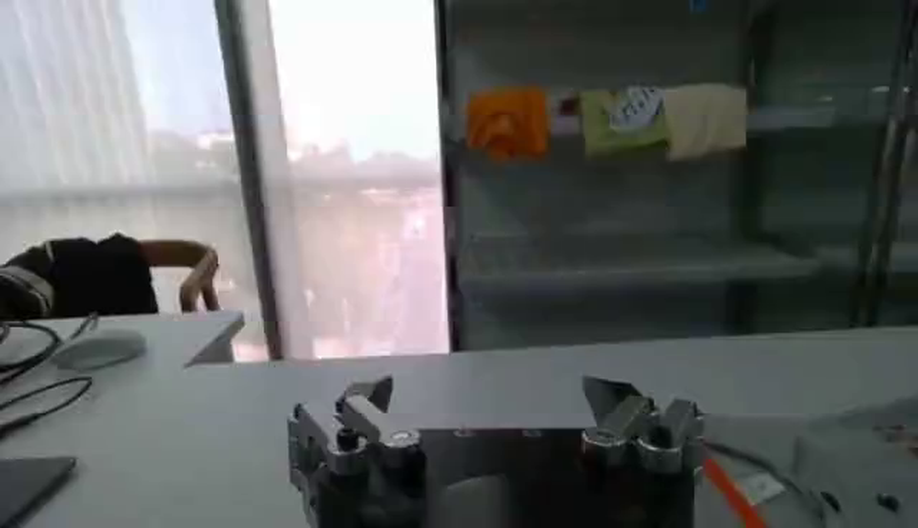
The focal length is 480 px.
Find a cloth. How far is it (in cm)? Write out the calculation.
Position in the image: (508, 111)
Edges: (468, 124), (548, 124)
Apparent size = 548 - 468 = 80 px
Actual size ≈ 17.9 cm
Depth = focal length × actual size / apparent size = 480 × 17.9 / 80 = 107.4 cm
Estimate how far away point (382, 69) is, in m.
1.558
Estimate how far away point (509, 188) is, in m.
1.464
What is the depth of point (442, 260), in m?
1.702
